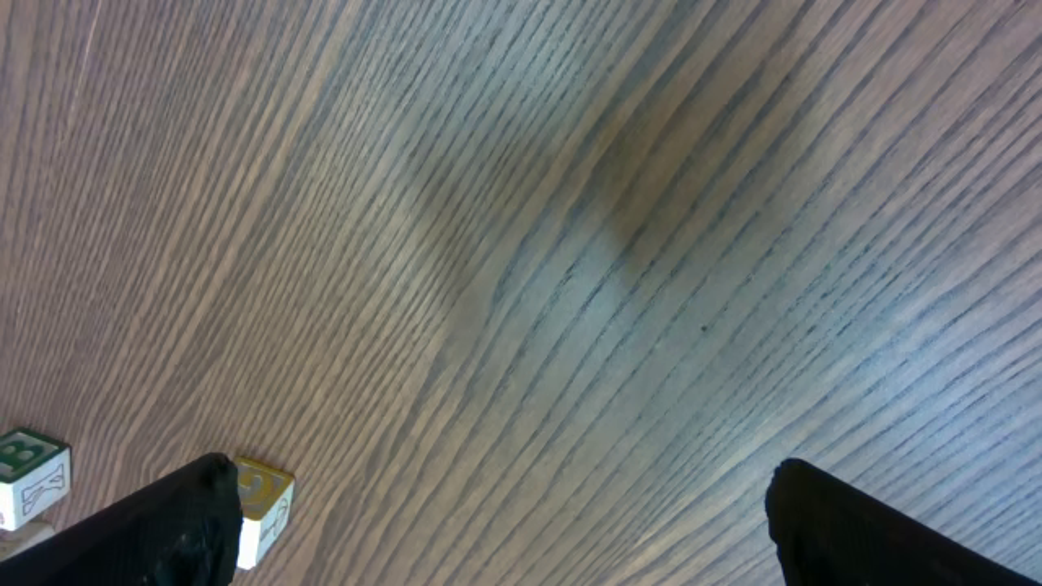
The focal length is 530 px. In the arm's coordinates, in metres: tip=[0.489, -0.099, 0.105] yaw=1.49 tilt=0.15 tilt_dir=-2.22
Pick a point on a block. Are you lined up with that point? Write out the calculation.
Block: pixel (35, 454)
Spot straight below the gripper: (556, 286)
Gap right in the picture ≈ -0.255 m
Gap up in the picture ≈ -0.100 m
Picture right, in the arm's axes = (cos(yaw), sin(yaw)) = (cos(1.49), sin(1.49)) = (0.081, 0.997)
Picture up, in the arm's axes = (-sin(yaw), cos(yaw)) = (-0.997, 0.081)
Move = gap right × picture right + gap up × picture up = -0.255 × (0.081, 0.997) + (-0.100) × (-0.997, 0.081) = (0.079, -0.262) m
Goal = tip + move = (0.489, -0.099) + (0.079, -0.262) = (0.568, -0.361) m
Length of the move = √(0.079² + (-0.262)²) = 0.274 m
Lined up (within 0.02 m)? 0.274 ≥ 0.02, so no
